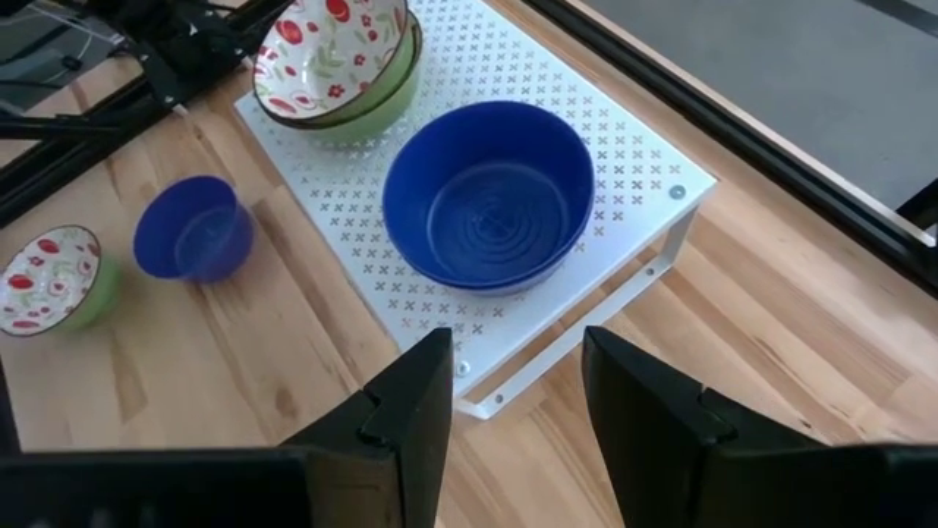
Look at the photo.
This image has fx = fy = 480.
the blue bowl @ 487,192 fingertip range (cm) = 21
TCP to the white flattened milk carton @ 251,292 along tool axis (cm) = no white flattened milk carton in this image
